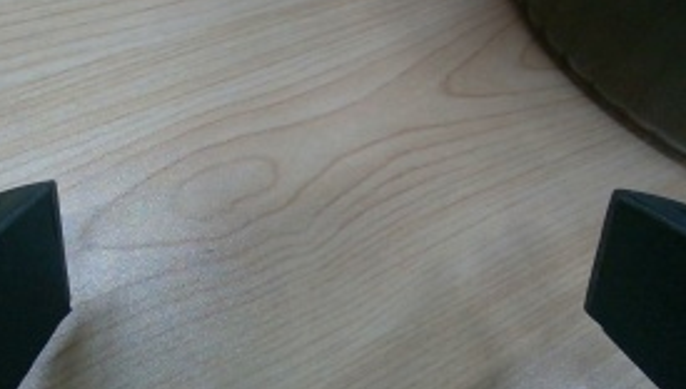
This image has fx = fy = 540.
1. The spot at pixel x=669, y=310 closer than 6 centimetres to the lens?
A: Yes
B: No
B
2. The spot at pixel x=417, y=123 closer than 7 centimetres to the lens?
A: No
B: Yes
A
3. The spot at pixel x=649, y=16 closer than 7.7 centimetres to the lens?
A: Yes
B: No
B
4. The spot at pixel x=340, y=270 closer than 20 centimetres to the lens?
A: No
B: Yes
B
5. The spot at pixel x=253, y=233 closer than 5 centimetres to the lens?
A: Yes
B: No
B
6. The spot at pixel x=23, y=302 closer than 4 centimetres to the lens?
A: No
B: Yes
A
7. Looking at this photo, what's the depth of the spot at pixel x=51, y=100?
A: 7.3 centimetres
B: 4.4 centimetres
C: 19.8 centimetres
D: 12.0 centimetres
D
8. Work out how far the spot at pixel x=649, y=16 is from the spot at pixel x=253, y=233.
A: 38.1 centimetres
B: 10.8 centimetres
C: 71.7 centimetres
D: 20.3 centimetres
B
